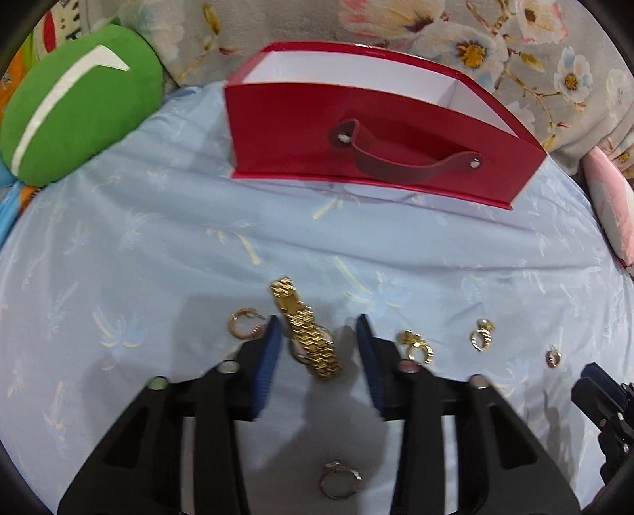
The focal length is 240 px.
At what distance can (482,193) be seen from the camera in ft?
0.725

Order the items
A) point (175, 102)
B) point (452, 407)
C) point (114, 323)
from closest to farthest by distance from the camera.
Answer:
point (452, 407) < point (114, 323) < point (175, 102)

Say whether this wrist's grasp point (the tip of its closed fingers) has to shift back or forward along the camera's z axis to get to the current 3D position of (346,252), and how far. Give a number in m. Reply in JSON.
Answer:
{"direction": "forward", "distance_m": 0.030}

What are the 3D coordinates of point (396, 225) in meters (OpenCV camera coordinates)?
(0.063, -0.025, 0.184)

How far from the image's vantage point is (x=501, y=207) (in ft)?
0.749

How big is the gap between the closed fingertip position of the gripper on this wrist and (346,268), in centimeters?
3.9

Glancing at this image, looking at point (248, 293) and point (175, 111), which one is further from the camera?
point (175, 111)

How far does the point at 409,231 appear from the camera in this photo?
18.1cm

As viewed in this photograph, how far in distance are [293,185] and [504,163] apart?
21.3cm

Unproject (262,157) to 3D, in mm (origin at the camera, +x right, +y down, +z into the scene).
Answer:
(-48, -88, 199)

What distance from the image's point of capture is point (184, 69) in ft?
1.015

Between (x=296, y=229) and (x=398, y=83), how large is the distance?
34.4 cm

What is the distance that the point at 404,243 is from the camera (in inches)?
6.85

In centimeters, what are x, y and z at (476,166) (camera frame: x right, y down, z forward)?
(15.4, -8.8, 18.7)

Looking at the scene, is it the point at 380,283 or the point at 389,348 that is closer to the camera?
the point at 389,348

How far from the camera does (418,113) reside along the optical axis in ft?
0.501

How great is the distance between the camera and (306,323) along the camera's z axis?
0.418ft

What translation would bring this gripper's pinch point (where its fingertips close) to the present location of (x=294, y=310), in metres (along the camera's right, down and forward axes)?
(-0.012, -0.005, 0.001)

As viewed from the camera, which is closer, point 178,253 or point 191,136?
point 178,253

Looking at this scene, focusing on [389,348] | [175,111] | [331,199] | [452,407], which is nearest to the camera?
[452,407]

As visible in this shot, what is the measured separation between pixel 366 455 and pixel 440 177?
233 millimetres

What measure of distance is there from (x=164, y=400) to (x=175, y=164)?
0.242m

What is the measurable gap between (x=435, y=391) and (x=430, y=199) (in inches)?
7.70

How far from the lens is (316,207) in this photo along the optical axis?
18.4cm

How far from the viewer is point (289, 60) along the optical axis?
29.0 centimetres

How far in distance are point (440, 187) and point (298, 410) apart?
0.231 m

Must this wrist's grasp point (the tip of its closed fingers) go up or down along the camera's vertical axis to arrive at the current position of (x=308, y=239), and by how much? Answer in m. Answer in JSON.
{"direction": "up", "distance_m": 0.047}
